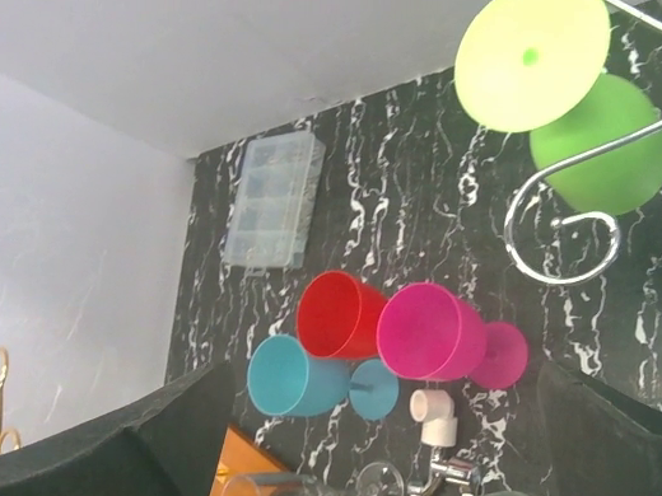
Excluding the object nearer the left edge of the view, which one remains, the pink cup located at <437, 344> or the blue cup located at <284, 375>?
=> the pink cup
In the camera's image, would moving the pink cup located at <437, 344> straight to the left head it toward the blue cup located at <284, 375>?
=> yes
